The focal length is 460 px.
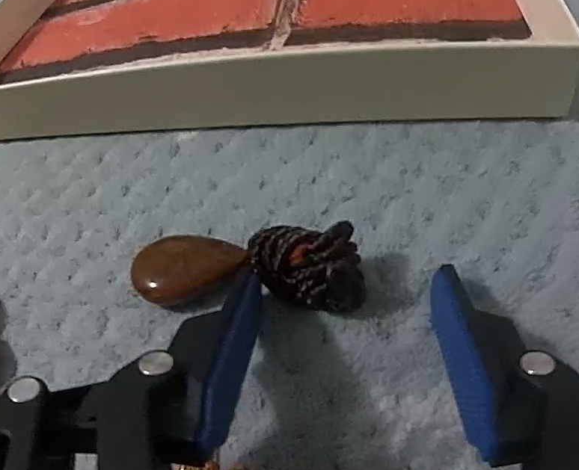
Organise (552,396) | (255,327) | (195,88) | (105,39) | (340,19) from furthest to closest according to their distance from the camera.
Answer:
(105,39), (340,19), (195,88), (255,327), (552,396)

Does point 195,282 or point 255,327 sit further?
point 195,282

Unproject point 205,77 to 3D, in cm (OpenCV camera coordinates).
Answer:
(-3.1, -5.4, 15.4)

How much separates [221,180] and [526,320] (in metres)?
0.11

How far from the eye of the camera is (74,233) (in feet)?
0.54

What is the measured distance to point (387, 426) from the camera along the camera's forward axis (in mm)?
110

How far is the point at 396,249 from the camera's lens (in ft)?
0.45

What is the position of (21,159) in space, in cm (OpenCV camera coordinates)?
(-13.2, -3.1, 19.6)

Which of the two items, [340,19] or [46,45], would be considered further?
[46,45]

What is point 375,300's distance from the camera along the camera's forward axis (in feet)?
0.42

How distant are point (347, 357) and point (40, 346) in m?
0.10

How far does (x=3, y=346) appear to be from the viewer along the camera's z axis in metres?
0.14

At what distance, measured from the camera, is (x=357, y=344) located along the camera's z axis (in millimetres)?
123

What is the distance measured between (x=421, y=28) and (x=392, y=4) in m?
0.03

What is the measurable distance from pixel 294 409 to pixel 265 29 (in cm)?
17.4

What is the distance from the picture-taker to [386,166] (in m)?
0.15

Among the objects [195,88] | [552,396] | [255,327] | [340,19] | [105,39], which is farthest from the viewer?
[105,39]

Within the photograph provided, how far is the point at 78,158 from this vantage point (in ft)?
0.61

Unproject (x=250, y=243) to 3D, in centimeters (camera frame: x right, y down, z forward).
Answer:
(-1.1, 0.3, 13.3)

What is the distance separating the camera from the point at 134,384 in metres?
0.07

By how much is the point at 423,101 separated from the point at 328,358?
0.09 metres

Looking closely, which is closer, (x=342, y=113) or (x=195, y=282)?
(x=195, y=282)
